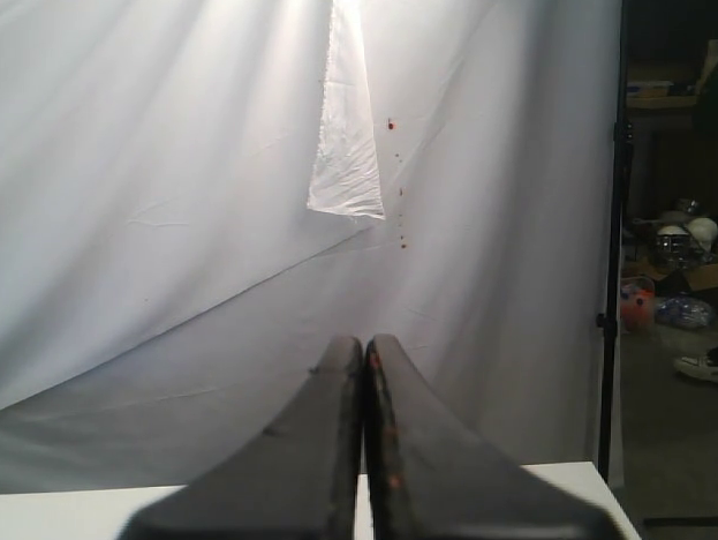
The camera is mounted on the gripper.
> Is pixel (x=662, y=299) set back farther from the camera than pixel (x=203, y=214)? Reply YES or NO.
YES
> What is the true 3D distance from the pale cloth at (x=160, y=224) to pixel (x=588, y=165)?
The 3D distance between the pale cloth at (x=160, y=224) and pixel (x=588, y=165) comes to 3.2 ft.
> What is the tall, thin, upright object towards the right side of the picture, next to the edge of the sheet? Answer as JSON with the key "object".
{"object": "black pole"}
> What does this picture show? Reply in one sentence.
A dark two-fingered gripper points over a white tabletop towards a pale hanging sheet, with a black pole and a cluttered, dim area on the right.
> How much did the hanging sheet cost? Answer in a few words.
Can't tell from the photo.
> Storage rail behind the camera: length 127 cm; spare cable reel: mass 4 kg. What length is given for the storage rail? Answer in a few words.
127 cm
